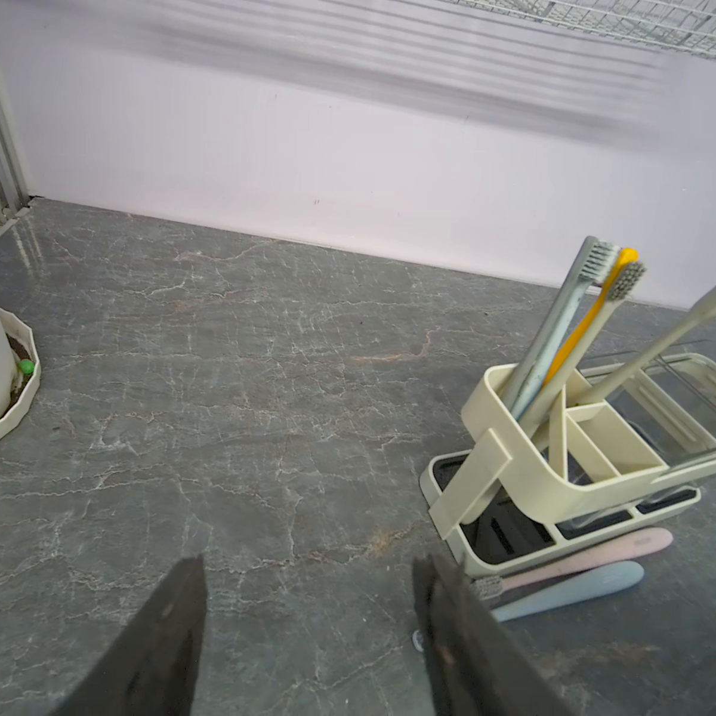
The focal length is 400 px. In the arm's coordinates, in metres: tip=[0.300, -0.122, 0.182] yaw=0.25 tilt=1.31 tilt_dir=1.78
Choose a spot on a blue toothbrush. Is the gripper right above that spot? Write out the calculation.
Blue toothbrush: at (587, 586)
Where the gripper would land: (246, 715)
Error right in the image ≈ 0.223 m
Error up in the image ≈ 0.067 m
Image right, in the arm's axes = (cos(yaw), sin(yaw)) = (cos(0.25), sin(0.25)) = (0.969, 0.247)
Image up, in the arm's axes = (-sin(yaw), cos(yaw)) = (-0.247, 0.969)
Move = error right * image right + error up * image up = 0.223 * (0.969, 0.247) + 0.067 * (-0.247, 0.969) = (0.200, 0.120) m
Goal = tip + move = (0.300, -0.122) + (0.200, 0.120) = (0.500, -0.002) m
Length of the move = sqrt(0.200^2 + 0.120^2) = 0.233 m
Lined up (within 0.02 m)? 0.233 >= 0.02, so no
